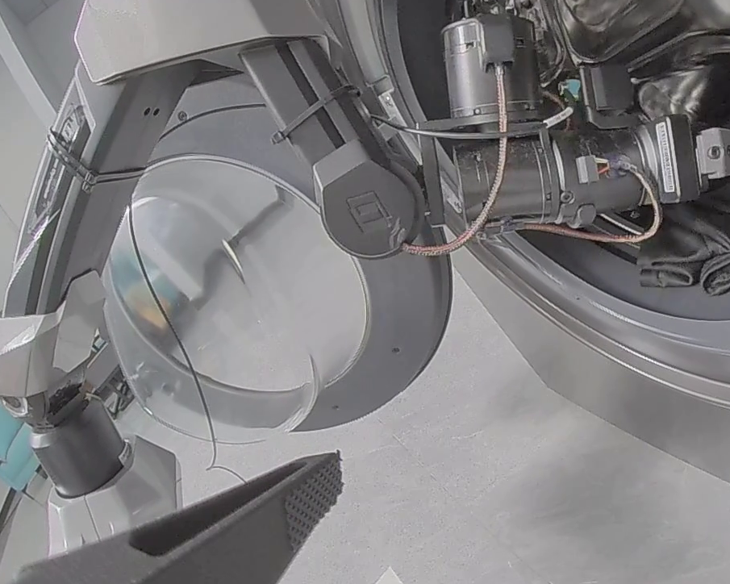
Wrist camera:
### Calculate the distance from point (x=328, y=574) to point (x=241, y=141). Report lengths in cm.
Roughly 71.7 centimetres.

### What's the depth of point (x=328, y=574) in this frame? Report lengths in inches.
The camera is 27.9 inches from point (x=328, y=574).

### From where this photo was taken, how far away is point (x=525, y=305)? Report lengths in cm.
I'd estimate 42.7 centimetres.

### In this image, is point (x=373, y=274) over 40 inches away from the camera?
no

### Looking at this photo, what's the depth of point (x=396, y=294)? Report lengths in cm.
Close to 42.2 centimetres.

